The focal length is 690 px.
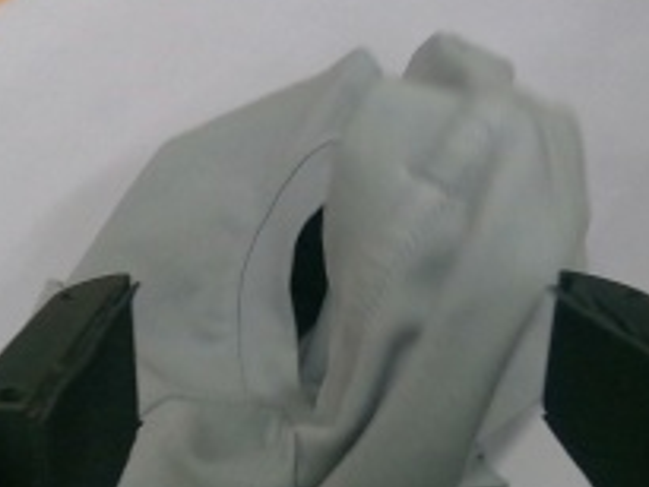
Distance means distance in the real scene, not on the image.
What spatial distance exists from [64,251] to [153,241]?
51 mm

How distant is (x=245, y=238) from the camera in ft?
0.85

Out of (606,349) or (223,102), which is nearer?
(606,349)

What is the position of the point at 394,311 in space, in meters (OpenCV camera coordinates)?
(0.017, 0.017, 0.175)

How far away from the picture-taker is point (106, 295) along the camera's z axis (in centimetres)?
9.1

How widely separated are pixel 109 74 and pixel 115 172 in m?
0.06

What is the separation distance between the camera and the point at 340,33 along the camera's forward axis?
355 mm

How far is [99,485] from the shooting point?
80mm

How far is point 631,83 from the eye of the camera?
35.6 centimetres

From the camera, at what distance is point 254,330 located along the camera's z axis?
0.24 meters

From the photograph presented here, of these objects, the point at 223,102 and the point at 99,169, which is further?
the point at 223,102

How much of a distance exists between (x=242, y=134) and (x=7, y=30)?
0.15 m

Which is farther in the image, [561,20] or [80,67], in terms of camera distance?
[561,20]

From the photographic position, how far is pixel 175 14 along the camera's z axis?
1.156 feet

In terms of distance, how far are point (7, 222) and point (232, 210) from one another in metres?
0.11

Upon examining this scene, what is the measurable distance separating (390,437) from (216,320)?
0.10 meters

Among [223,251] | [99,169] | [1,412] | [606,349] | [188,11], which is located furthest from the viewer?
[188,11]

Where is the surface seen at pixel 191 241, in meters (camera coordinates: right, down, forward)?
(-0.052, 0.000, 0.262)

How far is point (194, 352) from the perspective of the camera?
242mm

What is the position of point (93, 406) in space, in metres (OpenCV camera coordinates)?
(-0.028, 0.019, 0.079)

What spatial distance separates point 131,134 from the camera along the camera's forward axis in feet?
1.04

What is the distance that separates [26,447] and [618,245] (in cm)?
29.5

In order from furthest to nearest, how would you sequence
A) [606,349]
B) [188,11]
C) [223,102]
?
[188,11] → [223,102] → [606,349]
